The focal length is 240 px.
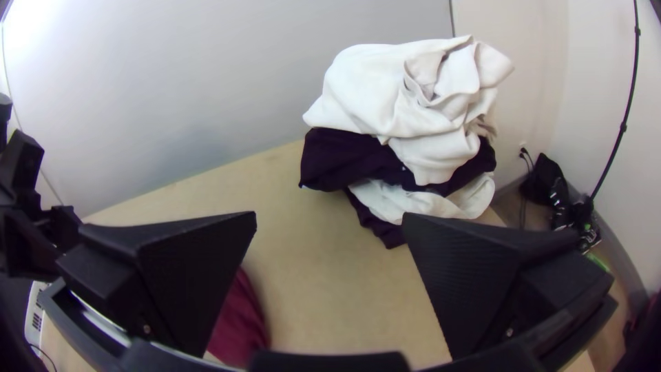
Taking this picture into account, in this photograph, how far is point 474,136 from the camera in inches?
6.96

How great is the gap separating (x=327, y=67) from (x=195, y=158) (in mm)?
478

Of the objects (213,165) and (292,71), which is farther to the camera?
(213,165)

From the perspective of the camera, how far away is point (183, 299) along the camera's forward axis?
0.050 meters

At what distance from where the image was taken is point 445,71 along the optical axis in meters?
0.179

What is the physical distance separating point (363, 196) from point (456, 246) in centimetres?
25.8

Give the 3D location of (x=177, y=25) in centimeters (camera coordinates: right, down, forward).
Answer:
(-39.4, -34.1, 43.9)

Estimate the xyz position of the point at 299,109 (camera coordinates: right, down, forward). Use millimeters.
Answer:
(-86, -136, 645)

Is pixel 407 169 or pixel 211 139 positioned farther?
pixel 211 139

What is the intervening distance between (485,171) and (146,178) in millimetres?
920

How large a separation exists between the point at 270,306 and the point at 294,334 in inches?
1.99

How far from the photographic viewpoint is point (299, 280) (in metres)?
0.275

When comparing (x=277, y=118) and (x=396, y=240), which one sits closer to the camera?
(x=396, y=240)

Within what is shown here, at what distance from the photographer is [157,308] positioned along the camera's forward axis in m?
0.039

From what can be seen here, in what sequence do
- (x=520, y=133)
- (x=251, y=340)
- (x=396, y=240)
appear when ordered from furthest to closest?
(x=520, y=133) > (x=396, y=240) > (x=251, y=340)

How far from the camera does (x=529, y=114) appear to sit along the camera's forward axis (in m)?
0.852

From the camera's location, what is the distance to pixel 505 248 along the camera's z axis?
43 mm

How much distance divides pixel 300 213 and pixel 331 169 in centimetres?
10.7

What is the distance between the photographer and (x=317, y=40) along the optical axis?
553mm

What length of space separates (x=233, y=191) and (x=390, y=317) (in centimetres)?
37.8

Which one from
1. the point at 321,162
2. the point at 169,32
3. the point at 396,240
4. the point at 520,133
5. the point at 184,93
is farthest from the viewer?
the point at 520,133

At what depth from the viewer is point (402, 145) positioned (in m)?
0.221

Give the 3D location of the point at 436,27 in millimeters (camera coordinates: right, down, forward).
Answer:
(317, -392, 583)
